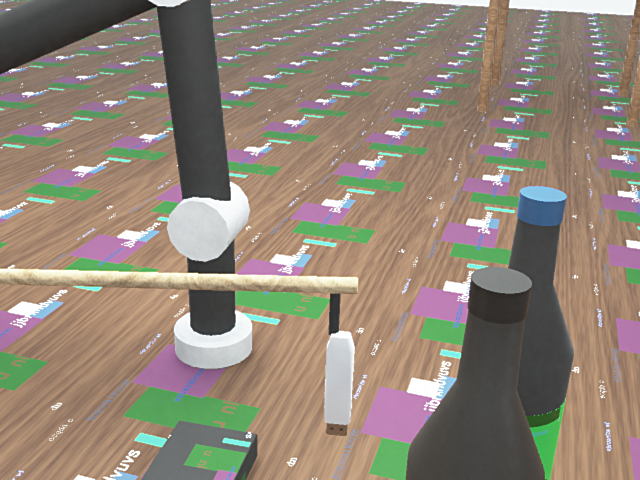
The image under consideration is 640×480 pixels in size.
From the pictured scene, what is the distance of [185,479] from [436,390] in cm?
30.0

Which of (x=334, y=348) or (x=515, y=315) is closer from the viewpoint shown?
(x=334, y=348)

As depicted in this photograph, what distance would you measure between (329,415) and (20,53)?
586mm

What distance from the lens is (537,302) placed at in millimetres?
505

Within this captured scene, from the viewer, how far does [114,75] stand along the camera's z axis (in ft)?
7.533

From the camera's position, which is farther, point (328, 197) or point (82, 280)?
point (328, 197)

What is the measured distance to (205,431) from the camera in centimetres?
68.6

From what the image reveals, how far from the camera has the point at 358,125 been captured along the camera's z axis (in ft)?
5.989

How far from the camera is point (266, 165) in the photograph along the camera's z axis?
151.1 centimetres

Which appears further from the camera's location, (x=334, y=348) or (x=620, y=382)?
(x=620, y=382)

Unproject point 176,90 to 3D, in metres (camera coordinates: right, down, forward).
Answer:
(-0.140, -0.146, 0.724)

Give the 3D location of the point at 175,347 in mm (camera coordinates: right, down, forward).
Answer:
(-164, 122, 844)

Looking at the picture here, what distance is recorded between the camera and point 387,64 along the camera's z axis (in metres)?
2.609

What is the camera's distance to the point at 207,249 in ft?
2.532

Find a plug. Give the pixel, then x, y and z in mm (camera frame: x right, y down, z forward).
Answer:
[338,383], at (7, 54, 281)

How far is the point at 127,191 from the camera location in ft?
4.418

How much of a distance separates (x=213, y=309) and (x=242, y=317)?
0.060 m

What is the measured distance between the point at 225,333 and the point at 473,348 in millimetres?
492
